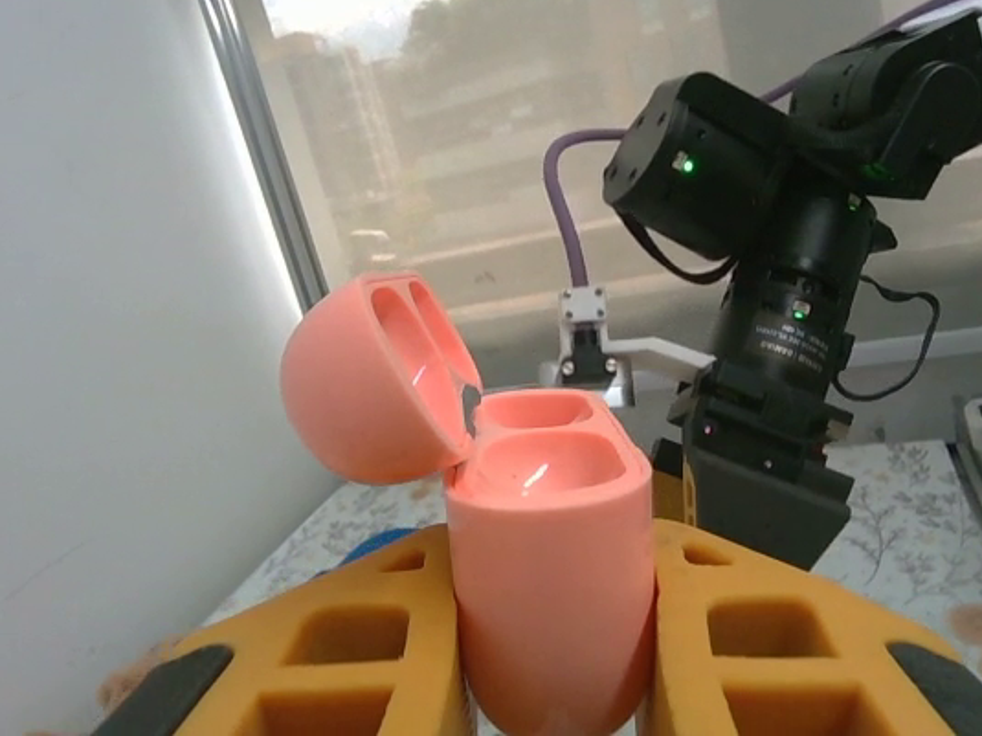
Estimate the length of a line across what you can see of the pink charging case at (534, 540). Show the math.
Physical size: about 5.1 cm
Endpoints: (359, 277), (640, 698)
Size in the image = sqrt((640 - 359)^2 + (698 - 277)^2) = 506 px
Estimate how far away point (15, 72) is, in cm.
66.0
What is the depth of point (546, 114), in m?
0.84
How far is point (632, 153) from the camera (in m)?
0.33
